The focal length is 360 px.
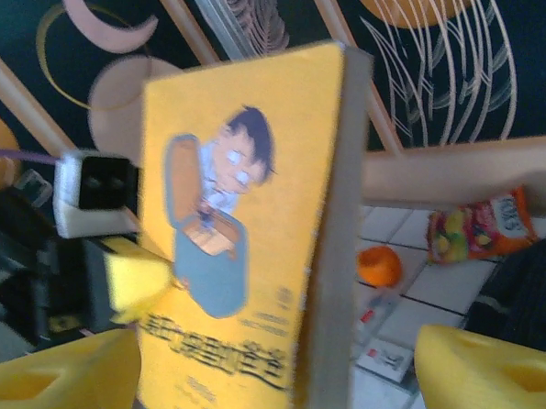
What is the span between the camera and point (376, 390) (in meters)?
0.451

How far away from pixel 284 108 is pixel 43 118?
629mm

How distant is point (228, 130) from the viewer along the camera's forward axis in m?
0.178

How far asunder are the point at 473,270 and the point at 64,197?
0.521 m

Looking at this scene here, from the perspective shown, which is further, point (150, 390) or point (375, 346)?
point (375, 346)

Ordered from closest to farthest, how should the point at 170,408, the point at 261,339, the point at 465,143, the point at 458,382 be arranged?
1. the point at 458,382
2. the point at 261,339
3. the point at 170,408
4. the point at 465,143

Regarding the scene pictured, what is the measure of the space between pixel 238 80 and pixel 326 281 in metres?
0.103

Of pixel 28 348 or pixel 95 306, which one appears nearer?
pixel 95 306

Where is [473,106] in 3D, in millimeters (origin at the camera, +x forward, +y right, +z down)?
(540, 295, -144)

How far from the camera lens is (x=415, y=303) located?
0.530 meters

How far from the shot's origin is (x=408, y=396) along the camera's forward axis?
1.388 feet

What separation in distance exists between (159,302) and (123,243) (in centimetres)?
4.8

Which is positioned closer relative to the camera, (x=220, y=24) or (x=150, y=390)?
(x=150, y=390)

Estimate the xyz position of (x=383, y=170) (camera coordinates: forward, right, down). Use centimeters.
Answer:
(76.0, 22.9, -7.1)

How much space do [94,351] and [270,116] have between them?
4.62 inches

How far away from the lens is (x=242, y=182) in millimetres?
172

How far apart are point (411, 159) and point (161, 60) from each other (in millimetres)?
527

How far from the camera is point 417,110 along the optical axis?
2.008ft

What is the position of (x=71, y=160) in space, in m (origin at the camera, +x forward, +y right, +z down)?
(0.247, -0.140, -0.031)

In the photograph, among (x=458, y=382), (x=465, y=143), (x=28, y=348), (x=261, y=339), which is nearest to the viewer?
(x=458, y=382)

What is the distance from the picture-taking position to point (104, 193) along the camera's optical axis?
26.5 cm

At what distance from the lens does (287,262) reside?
0.506ft

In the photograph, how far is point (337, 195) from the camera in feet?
0.487
